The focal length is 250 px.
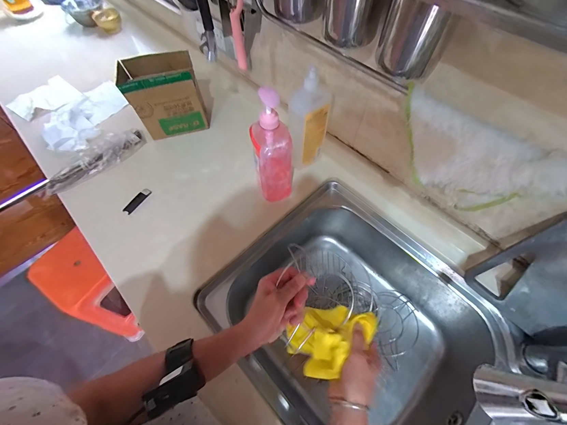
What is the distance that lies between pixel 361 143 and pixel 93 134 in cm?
72.4

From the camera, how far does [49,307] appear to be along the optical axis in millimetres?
1178

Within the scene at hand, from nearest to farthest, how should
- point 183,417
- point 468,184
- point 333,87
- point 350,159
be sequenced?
1. point 468,184
2. point 183,417
3. point 333,87
4. point 350,159

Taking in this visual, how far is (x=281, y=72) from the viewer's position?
62.4 centimetres

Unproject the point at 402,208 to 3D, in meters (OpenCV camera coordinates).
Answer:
(0.276, -0.009, 0.585)

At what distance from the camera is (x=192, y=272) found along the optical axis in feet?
1.735

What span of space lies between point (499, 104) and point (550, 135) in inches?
2.90

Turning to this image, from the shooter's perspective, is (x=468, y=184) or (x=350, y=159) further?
(x=350, y=159)

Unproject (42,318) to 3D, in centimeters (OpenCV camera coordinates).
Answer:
(-112.6, 49.4, 117.5)

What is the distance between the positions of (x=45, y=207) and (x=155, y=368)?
1280 millimetres

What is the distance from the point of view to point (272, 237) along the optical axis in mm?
603

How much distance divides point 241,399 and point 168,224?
1.280ft

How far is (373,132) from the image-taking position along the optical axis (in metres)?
0.543

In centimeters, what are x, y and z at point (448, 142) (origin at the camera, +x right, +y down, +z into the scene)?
(20.7, -8.8, 31.6)

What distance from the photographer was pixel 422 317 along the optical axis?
64.3 centimetres

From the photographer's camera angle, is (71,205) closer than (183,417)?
No

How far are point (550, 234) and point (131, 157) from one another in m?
0.890

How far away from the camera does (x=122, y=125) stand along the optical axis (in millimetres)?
804

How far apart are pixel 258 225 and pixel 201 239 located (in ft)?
0.422

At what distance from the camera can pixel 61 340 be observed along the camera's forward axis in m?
1.170

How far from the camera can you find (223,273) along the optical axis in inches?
21.76

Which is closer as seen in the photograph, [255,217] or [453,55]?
[453,55]

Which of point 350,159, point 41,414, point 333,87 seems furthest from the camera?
point 350,159
